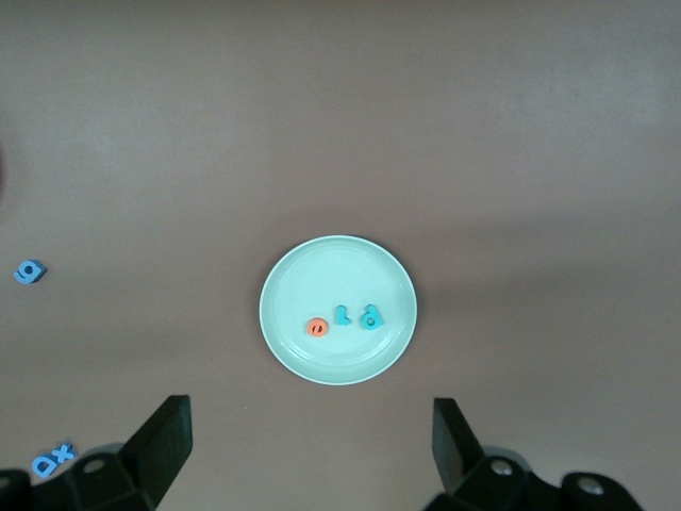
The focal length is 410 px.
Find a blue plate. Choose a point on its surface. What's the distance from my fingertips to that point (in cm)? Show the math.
Where the fingertips would meet: pixel (315, 407), depth ≈ 16.4 cm
Blue plate: pixel (344, 282), depth ≈ 53.2 cm
Forward = object depth - fingertip depth = 53.2 - 16.4 = 36.8 cm
Right of the fingertips ≈ 1.2 cm
Down from the fingertips ≈ -2.7 cm
Distance = √(forward² + right² + down²) = √(36.8² + 1.2² + (-2.7)²) = 36.9 cm
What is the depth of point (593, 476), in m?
0.098
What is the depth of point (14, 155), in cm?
49.6
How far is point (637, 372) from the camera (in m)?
0.571
